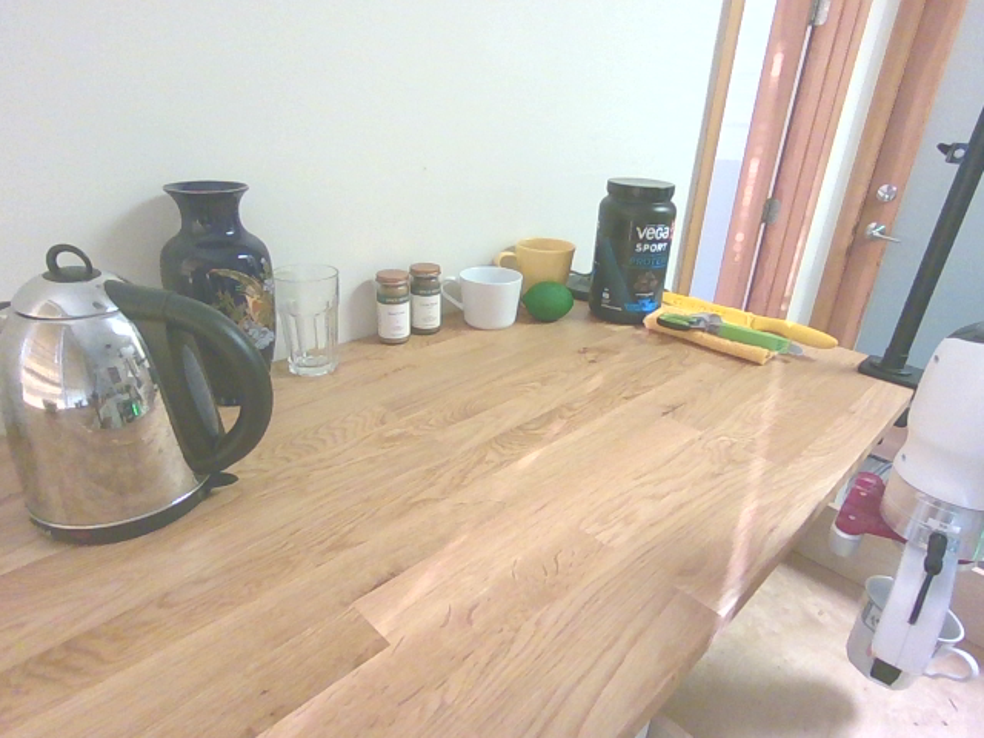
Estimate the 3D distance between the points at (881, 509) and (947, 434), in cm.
10.2
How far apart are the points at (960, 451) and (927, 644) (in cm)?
14.2
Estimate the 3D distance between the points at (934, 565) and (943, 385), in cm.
13.0
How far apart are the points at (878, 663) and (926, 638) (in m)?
0.147
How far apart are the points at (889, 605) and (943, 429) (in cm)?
13.6
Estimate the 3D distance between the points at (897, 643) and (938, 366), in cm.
20.8
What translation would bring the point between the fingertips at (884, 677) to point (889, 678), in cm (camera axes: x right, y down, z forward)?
-0.3, -0.5, -1.2
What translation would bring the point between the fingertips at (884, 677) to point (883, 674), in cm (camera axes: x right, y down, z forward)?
-0.8, -0.8, -1.0
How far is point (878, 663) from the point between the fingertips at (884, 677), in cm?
2.6
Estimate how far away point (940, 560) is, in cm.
43.5
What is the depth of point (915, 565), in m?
0.452
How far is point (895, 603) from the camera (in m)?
0.438
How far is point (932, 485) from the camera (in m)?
0.448
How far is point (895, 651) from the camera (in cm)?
44.3
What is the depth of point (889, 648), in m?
0.446
